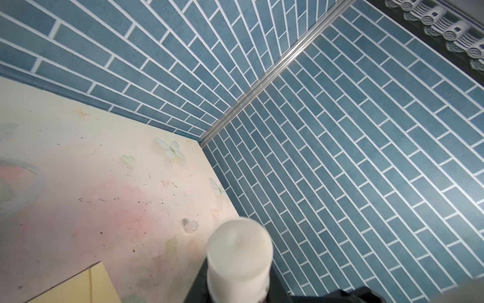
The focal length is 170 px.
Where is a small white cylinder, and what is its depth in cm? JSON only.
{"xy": [246, 234], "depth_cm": 6.8}
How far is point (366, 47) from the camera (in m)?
0.605
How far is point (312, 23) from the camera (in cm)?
64.6
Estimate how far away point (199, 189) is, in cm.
57.7
